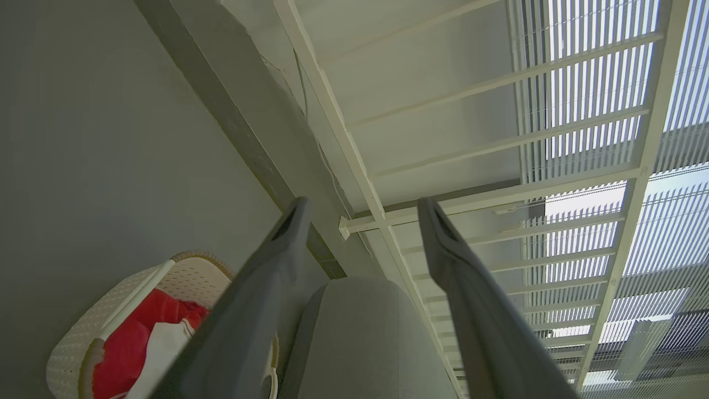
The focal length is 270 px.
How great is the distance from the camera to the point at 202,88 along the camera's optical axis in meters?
0.611

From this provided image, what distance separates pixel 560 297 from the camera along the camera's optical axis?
1.177 meters

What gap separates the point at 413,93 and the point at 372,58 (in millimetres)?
186

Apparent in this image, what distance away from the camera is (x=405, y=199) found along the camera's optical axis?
1217 mm

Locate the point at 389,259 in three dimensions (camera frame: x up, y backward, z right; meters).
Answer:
(-0.343, -1.365, 0.186)

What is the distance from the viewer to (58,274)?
1.072ft

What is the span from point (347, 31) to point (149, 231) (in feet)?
2.470

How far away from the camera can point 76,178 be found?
369 mm

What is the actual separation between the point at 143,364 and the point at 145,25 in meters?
0.613

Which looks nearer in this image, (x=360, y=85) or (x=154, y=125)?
(x=154, y=125)

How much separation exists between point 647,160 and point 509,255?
557mm

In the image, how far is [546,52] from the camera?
0.693 meters

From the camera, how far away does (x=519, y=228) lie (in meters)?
1.027

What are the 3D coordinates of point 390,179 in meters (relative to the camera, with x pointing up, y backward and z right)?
(0.053, -1.156, 0.159)

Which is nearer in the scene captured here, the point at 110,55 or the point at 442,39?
the point at 110,55

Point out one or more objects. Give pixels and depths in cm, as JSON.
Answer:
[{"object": "basket", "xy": [72, 354], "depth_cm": 26.0}]

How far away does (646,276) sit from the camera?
1139 millimetres

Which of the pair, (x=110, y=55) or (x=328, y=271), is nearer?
(x=110, y=55)
